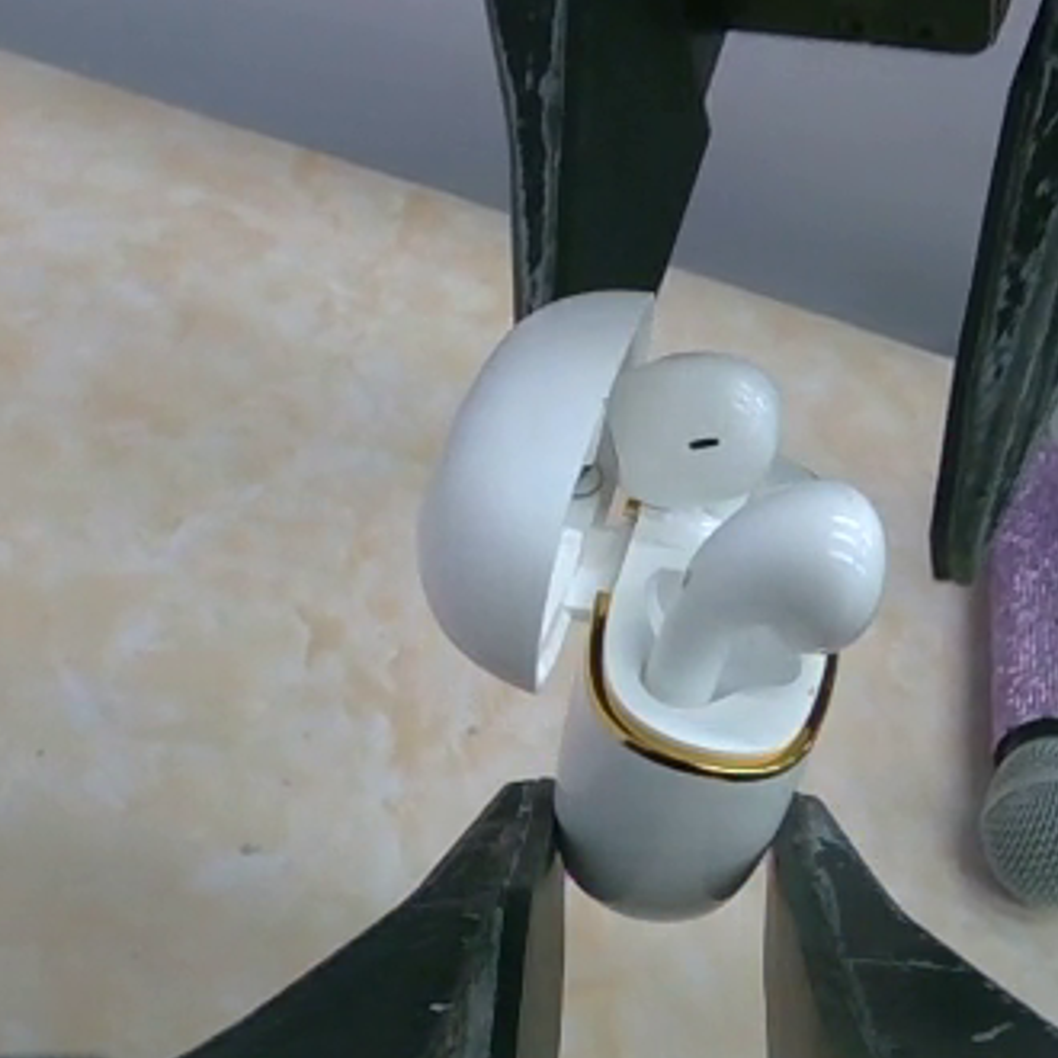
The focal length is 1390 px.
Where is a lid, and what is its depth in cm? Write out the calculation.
Pixel: (508, 514)
Endpoints: (478, 665), (562, 300)
Size in the image = √((562 - 478)² + (665 - 300)²) = 375 px
True size ≈ 3.5 cm
Depth = focal length · true size / size in the image = 1390 · 3.5 / 375 = 13.0 cm
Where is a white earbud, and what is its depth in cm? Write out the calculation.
Pixel: (790, 569)
Endpoints: (661, 628), (883, 537)
Size in the image = √((883 - 661)² + (628 - 537)²) = 240 px
True size ≈ 2.0 cm
Depth = focal length · true size / size in the image = 1390 · 2.0 / 240 = 11.6 cm
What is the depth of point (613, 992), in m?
0.400
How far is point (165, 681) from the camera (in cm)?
42.0
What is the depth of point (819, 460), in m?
0.608
